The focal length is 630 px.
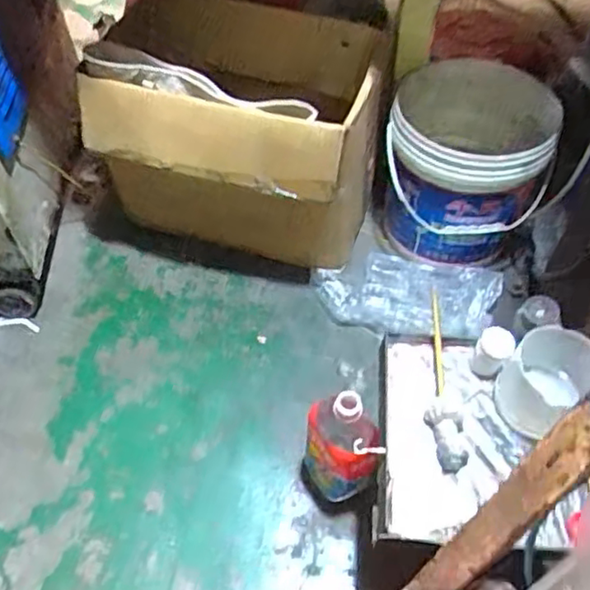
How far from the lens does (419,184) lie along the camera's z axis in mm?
1015

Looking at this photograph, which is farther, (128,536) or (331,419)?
(128,536)

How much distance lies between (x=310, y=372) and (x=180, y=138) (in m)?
0.42

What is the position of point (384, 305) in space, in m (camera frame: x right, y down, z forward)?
(0.153, 0.018, 1.071)

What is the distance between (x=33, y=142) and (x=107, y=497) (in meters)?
0.59

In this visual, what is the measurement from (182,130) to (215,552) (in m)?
0.60

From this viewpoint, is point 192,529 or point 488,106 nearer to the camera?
point 192,529

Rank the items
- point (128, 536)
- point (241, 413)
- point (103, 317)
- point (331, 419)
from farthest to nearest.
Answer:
point (103, 317)
point (241, 413)
point (128, 536)
point (331, 419)

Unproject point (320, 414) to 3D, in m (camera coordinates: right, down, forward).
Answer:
(0.031, 0.147, 0.774)

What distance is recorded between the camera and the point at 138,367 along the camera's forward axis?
1.02m

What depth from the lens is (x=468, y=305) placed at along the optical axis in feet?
3.33

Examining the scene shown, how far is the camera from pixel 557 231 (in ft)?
3.37

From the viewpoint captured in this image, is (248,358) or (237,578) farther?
(248,358)

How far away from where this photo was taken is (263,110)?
0.88 metres

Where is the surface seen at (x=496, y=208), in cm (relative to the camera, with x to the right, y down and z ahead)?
(32.4, -14.0, 100.8)

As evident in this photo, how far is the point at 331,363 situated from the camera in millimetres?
1037

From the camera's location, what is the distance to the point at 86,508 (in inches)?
35.07

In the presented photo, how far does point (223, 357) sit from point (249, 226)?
9.22 inches

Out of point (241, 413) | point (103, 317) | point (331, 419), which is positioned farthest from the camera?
point (103, 317)

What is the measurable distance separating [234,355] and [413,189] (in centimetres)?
40.1

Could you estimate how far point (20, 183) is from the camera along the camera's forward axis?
3.165 feet

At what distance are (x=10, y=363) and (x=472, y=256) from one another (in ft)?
2.67

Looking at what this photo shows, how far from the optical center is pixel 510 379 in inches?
27.00
